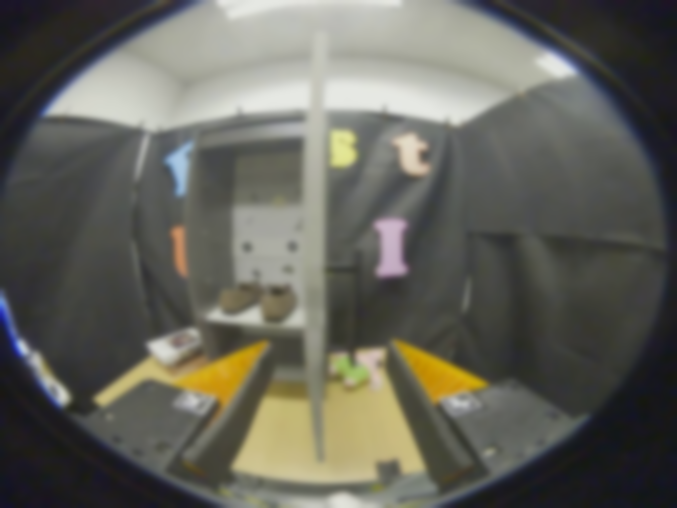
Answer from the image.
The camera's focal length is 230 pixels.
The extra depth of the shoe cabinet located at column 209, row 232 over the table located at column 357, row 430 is 20 centimeters.
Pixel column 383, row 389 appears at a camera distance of 65 centimeters.
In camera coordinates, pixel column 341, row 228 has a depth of 98 centimeters.
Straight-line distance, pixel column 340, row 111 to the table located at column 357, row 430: 147 centimeters.
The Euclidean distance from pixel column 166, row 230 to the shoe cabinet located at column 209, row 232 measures 64 centimeters.
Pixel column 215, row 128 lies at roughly 52 centimeters from the camera.
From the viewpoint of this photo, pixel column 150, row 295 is 97 centimeters away.
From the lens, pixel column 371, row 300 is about 101 centimeters away.
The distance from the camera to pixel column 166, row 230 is 99 centimeters.
